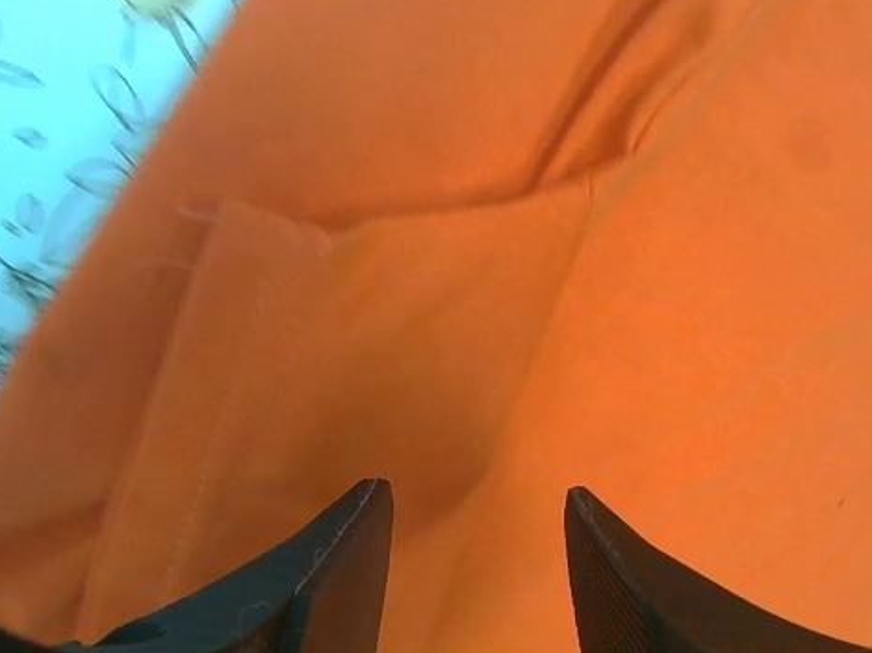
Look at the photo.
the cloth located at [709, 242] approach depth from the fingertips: 7 centimetres
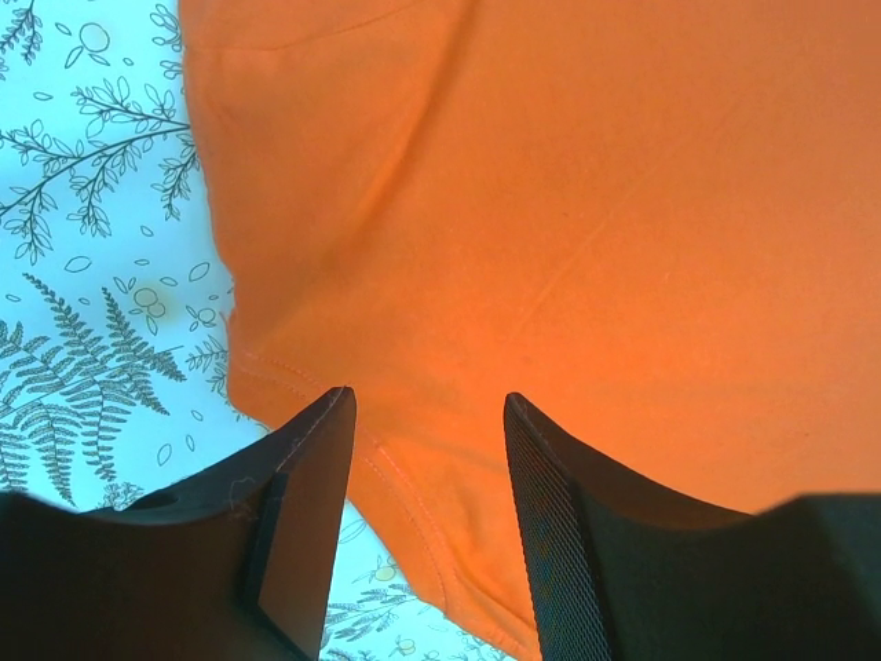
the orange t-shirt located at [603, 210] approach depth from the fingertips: 11 centimetres
